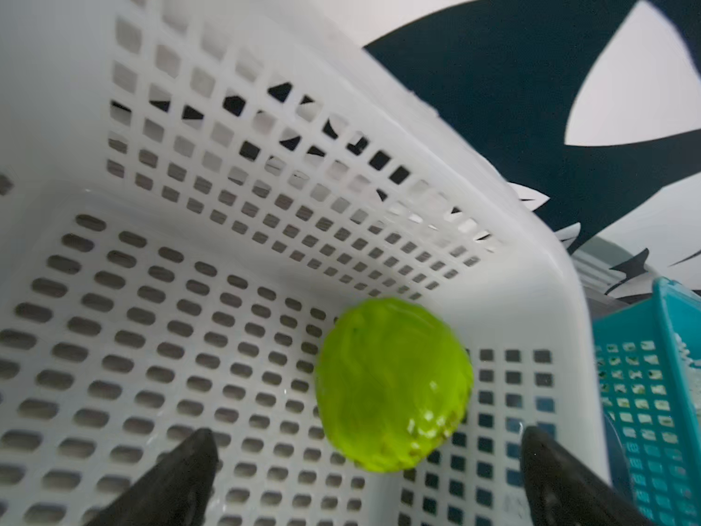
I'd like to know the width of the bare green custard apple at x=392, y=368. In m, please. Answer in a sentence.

Width-wise, the bare green custard apple at x=392, y=368 comes in at 0.067 m.

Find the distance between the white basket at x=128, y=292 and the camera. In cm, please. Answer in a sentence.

From the lens, the white basket at x=128, y=292 is about 13.3 cm away.

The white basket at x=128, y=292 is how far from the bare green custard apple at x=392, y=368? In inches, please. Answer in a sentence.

The bare green custard apple at x=392, y=368 and the white basket at x=128, y=292 are 4.6 in apart.

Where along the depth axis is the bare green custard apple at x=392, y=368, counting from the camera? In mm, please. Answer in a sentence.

The camera sees the bare green custard apple at x=392, y=368 at a depth of 128 mm.

